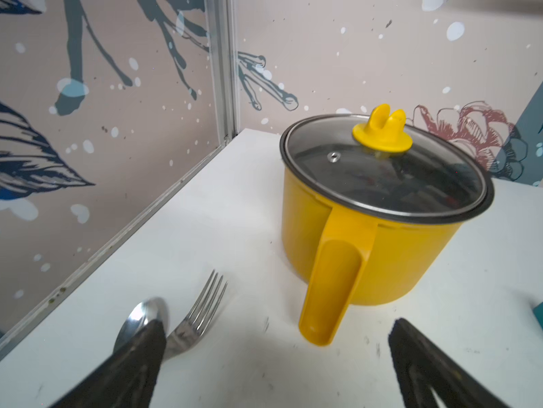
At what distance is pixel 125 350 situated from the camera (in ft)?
0.25

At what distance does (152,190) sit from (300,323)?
0.33m

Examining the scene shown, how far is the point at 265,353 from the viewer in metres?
0.19

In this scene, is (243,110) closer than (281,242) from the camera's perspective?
No

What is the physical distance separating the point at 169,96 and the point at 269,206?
0.24 m

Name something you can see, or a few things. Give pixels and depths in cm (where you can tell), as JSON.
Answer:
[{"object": "steel spoon", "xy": [144, 318]}, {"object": "steel fork", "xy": [198, 318], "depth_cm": 20.3}]

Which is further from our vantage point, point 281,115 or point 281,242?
point 281,115

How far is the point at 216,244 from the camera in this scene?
0.900 ft

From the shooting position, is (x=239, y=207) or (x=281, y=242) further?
(x=239, y=207)

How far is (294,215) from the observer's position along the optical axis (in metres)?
0.20

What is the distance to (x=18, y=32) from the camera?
202 millimetres

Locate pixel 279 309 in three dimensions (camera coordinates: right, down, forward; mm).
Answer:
(8, 94, 220)

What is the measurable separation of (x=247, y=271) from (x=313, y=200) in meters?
0.12

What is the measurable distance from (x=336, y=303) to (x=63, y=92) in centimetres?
32.4

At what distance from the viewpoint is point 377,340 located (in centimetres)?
20.3

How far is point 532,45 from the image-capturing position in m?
0.34

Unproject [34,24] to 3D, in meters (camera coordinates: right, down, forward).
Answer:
(-0.216, -0.153, 0.210)

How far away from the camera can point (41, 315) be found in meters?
0.26
